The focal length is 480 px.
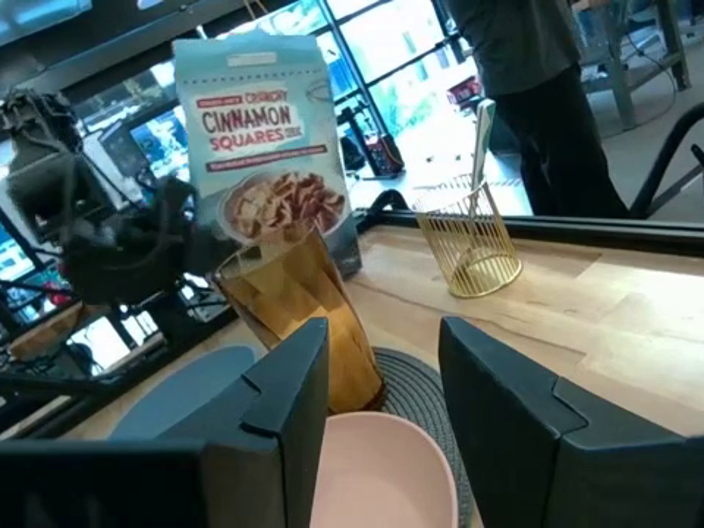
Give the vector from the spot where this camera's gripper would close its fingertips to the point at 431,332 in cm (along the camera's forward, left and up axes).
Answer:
(34.2, -6.6, -4.6)

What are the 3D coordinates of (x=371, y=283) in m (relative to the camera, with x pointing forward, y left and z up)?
(0.616, -0.025, -0.025)

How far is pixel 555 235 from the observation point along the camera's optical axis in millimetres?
506

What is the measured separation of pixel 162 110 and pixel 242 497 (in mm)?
4160

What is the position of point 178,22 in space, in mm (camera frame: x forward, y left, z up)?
(3690, 1360, 1888)

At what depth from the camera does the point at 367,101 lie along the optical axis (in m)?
3.965

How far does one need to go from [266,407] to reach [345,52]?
4211 millimetres

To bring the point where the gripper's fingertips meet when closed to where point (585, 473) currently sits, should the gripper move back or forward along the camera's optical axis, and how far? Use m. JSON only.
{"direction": "back", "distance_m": 0.055}

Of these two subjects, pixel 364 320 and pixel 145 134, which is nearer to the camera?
pixel 364 320

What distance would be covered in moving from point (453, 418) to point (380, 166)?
4012mm

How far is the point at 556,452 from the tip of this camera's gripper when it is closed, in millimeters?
52

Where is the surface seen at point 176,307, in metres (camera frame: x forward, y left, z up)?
(0.729, 0.270, -0.067)

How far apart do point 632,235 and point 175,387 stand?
517mm

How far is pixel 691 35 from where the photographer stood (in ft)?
11.703

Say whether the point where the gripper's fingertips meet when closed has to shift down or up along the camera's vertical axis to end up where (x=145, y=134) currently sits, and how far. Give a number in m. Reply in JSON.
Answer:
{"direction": "up", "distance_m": 1.021}

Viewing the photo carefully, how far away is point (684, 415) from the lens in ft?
0.863

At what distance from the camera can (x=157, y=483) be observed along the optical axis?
33mm

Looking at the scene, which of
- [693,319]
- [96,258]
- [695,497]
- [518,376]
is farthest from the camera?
[96,258]

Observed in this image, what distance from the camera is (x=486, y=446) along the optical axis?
8.1cm

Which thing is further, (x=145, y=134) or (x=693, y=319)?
(x=145, y=134)

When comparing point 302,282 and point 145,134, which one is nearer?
point 302,282

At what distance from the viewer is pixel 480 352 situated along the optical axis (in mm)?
86

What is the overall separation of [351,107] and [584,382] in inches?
153.62

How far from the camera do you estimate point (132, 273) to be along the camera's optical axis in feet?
1.591

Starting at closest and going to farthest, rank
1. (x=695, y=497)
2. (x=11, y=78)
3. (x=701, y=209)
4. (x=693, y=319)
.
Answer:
1. (x=695, y=497)
2. (x=693, y=319)
3. (x=701, y=209)
4. (x=11, y=78)

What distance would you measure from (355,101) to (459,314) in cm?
376.5

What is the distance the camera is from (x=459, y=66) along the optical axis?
4063 mm
